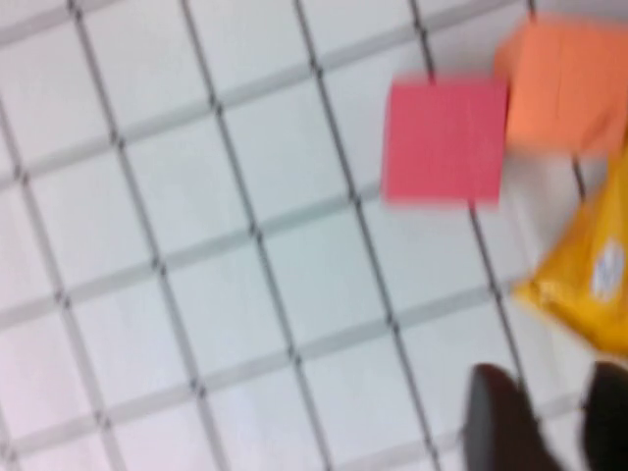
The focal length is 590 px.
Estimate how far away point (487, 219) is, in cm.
22.1
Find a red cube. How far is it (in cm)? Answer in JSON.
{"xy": [444, 140], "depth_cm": 18.7}
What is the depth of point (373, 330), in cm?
22.5
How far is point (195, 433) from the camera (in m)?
0.23
